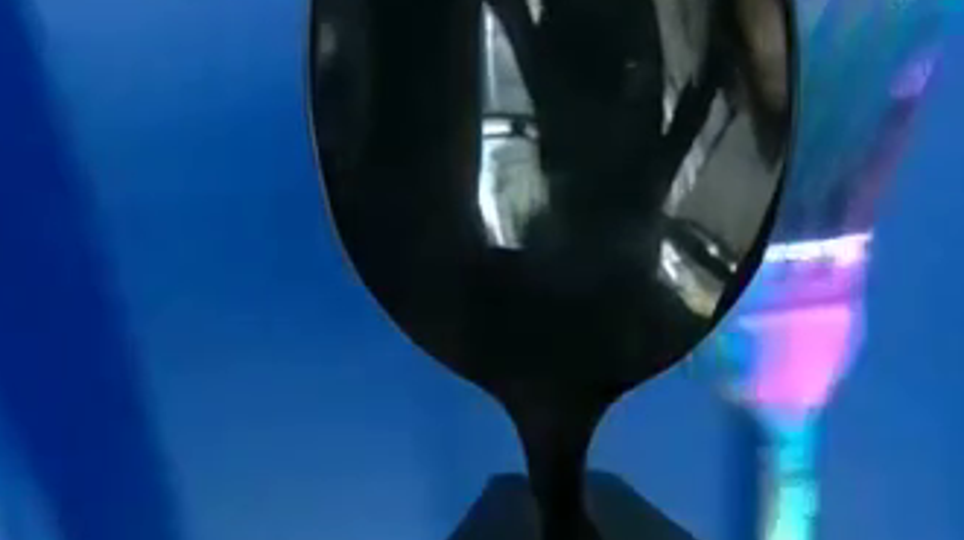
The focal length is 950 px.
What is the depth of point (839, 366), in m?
0.157
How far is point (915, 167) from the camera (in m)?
0.147
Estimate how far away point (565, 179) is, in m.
0.087
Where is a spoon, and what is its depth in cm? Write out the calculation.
Position in the image: (553, 27)
Opposite edges: (328, 197), (775, 197)
Apparent size = 775 - 328 = 447 px
Physical size: about 4.2 cm
Depth = focal length * physical size / apparent size = 950 * 4.2 / 447 = 8.9 cm
